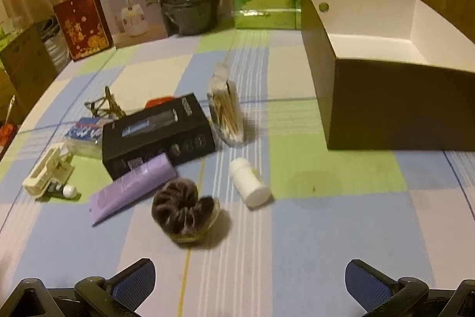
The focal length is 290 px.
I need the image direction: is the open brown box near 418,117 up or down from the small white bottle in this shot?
Up.
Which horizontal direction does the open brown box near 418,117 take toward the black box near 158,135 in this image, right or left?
Left.
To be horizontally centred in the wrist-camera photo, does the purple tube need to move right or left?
Right.
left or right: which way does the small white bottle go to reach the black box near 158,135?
Left.
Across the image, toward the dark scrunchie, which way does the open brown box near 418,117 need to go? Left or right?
Left.
